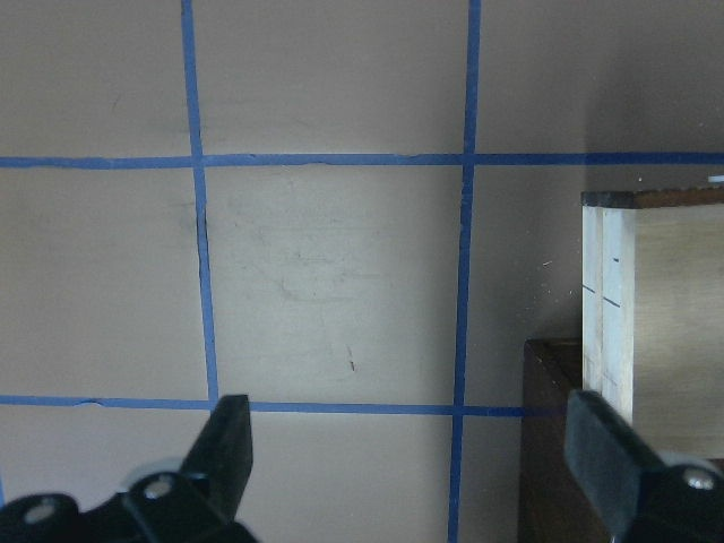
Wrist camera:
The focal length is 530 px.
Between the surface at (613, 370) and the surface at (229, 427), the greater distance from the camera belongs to the surface at (613, 370).
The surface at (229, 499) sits 4.8 inches from the camera.
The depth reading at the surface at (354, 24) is 17.4 inches.
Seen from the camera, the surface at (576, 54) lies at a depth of 17.2 inches.
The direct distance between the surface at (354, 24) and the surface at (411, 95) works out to 2.9 inches.
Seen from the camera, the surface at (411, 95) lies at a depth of 17.8 inches.
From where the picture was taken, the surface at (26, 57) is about 18.1 inches away.
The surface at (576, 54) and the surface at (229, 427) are 17.0 inches apart.
